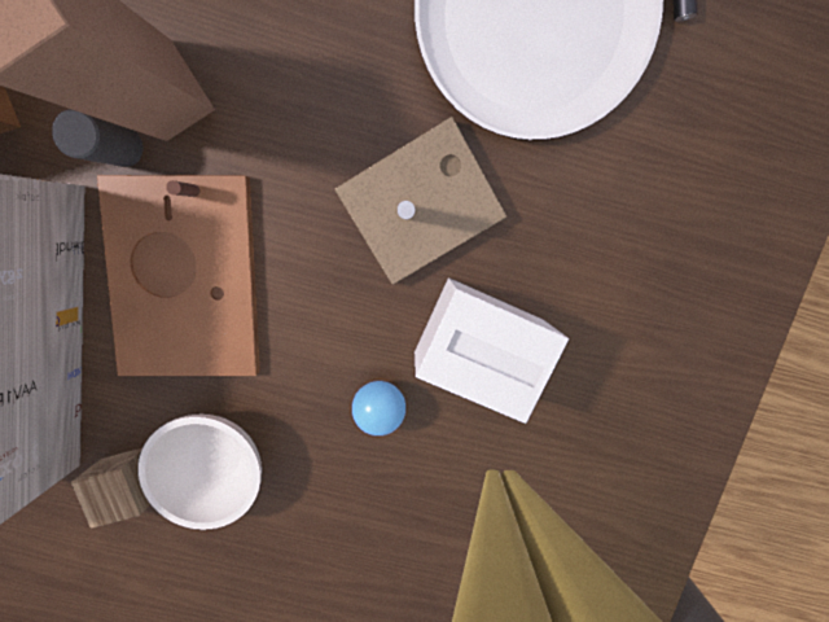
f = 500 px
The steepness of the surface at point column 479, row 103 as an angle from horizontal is 23 deg.
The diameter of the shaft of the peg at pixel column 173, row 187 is 9mm.
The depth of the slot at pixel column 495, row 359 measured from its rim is 6mm.
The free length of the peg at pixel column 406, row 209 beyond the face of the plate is 58mm.
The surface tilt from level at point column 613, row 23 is 0 deg.
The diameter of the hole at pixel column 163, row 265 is 48mm.
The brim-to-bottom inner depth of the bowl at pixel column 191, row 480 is 30mm.
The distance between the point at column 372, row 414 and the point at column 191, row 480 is 162mm.
